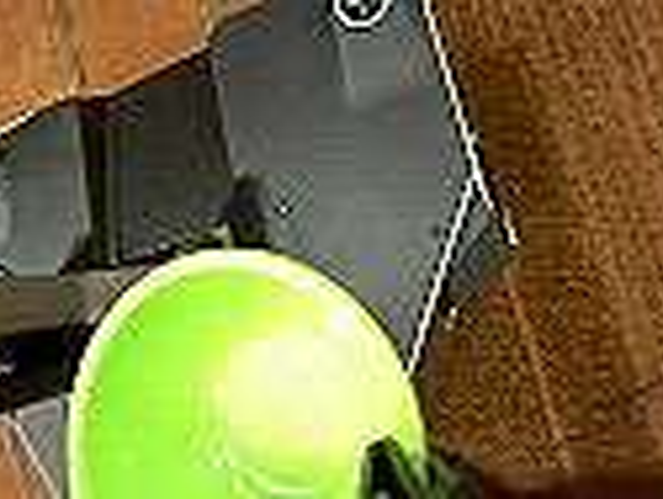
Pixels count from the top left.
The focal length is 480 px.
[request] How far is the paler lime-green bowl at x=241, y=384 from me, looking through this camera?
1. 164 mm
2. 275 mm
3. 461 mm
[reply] 1
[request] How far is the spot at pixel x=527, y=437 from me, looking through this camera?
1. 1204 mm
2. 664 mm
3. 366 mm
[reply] 2
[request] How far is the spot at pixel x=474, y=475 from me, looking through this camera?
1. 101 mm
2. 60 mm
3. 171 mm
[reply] 1
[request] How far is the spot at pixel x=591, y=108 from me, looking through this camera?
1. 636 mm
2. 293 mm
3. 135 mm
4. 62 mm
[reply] 1
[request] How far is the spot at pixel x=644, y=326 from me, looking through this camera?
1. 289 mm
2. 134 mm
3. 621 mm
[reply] 3
